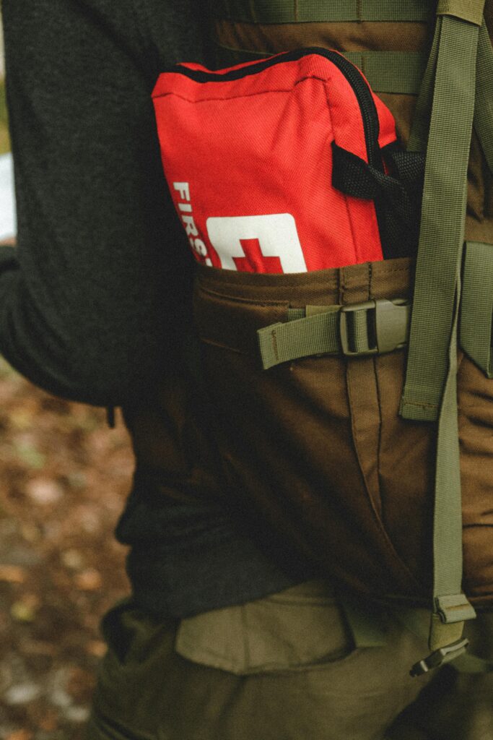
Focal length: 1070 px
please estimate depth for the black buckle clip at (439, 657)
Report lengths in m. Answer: Approx. 0.671 metres
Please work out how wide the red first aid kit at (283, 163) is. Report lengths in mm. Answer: Approx. 138 millimetres
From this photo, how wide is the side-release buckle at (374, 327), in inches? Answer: Approx. 1.3 inches
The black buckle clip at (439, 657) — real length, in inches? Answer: Approx. 1.7 inches
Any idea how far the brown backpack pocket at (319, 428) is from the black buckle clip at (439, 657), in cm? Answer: Approx. 16.3 centimetres
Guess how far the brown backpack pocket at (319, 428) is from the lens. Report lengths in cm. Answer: Approx. 66.4 centimetres
